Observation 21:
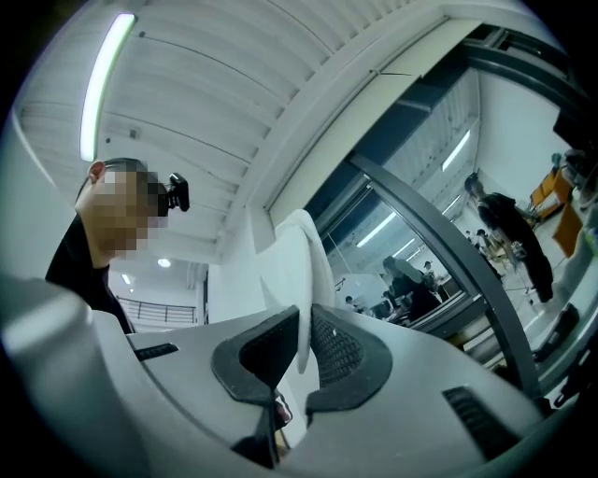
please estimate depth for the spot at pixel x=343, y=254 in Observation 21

2.8 feet.

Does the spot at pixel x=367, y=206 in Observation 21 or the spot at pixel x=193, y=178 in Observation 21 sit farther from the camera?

The spot at pixel x=193, y=178 in Observation 21.

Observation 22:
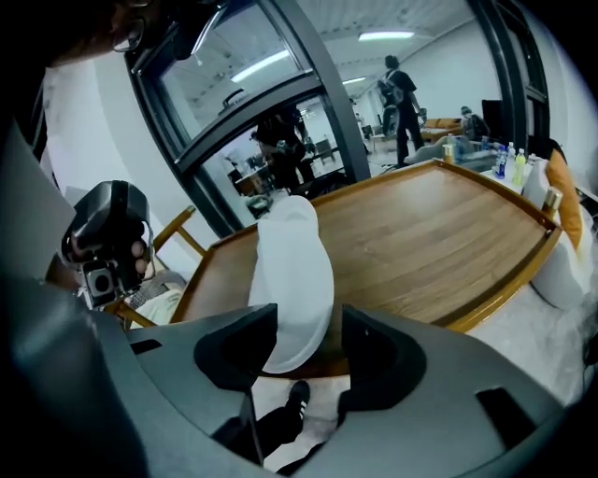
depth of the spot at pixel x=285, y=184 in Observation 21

4.3 feet.

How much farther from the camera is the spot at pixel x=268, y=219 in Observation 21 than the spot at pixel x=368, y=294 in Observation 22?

4.2 feet.

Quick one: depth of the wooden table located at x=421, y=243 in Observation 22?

0.5 feet.

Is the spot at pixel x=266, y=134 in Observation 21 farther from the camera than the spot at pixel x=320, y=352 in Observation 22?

Yes.

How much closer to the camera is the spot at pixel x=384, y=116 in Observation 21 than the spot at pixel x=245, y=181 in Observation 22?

8.9 feet.

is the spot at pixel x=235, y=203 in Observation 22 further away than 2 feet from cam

Yes.

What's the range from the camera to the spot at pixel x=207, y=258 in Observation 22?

1.1 feet.

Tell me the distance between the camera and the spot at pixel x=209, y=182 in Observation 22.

2.7 feet.

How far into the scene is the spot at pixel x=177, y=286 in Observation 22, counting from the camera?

2.3 feet.

